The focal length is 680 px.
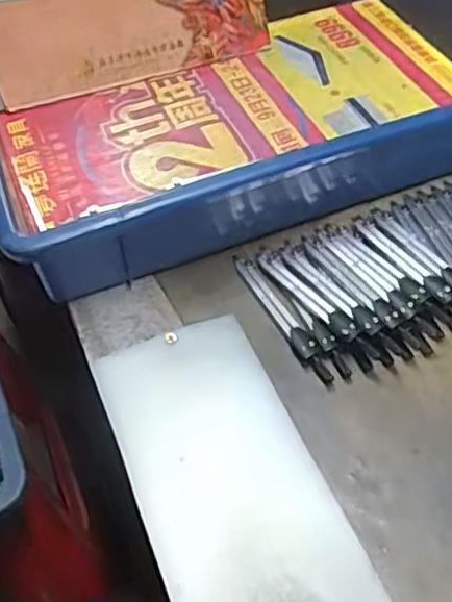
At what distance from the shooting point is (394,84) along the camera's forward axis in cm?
56.9

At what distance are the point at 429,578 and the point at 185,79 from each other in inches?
17.17

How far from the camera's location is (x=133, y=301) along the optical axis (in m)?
0.45

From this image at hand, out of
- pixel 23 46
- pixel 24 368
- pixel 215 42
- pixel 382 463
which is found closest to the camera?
pixel 382 463

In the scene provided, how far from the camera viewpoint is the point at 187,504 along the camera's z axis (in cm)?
36.1

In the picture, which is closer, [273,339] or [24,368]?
[273,339]

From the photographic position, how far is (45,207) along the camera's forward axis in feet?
1.66

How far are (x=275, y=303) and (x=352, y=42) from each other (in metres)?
0.31

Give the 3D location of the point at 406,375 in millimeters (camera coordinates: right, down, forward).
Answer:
(109, 45, 408)

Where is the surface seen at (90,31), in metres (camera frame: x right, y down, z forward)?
(-0.111, -0.220, 0.544)

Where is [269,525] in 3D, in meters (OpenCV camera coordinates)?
(0.022, 0.114, 0.354)

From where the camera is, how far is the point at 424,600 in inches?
13.25

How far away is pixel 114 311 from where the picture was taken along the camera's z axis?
0.45m

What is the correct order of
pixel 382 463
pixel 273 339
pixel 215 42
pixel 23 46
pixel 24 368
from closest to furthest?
pixel 382 463 < pixel 273 339 < pixel 23 46 < pixel 215 42 < pixel 24 368

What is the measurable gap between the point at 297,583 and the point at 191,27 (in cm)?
45.5

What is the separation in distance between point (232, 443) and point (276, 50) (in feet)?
1.28

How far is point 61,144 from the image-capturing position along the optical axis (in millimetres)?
540

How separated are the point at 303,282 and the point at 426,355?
92 millimetres

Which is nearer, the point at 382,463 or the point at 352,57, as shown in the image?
the point at 382,463

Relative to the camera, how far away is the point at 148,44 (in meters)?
0.57

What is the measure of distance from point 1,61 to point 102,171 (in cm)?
12.4

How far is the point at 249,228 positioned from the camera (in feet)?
1.59

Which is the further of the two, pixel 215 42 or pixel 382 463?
pixel 215 42
